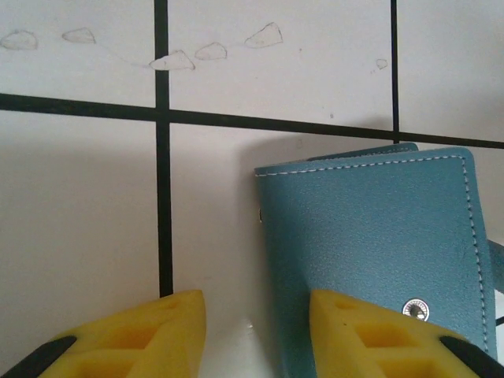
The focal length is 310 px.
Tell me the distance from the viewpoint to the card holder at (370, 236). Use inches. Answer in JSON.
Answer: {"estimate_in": 3.9}
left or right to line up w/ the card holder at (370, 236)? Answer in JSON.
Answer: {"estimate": "right"}
